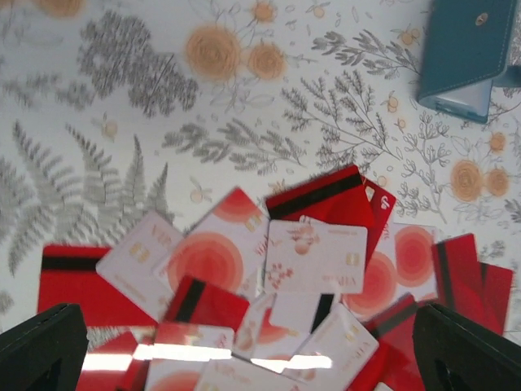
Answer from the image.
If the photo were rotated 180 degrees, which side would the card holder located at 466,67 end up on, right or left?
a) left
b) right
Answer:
a
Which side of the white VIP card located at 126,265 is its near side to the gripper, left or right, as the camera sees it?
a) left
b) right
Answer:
b
